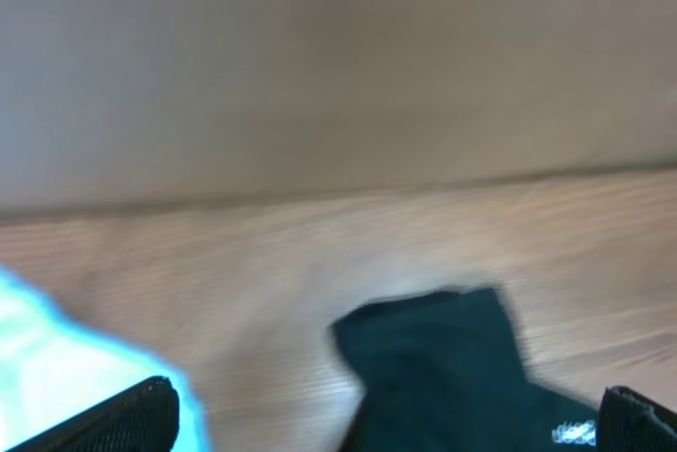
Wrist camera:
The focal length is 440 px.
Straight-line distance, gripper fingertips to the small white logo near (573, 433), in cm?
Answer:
30.0 cm
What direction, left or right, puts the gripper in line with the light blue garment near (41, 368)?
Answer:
Left
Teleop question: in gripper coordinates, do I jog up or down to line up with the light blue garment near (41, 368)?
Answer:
Down
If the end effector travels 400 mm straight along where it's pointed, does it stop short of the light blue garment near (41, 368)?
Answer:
No
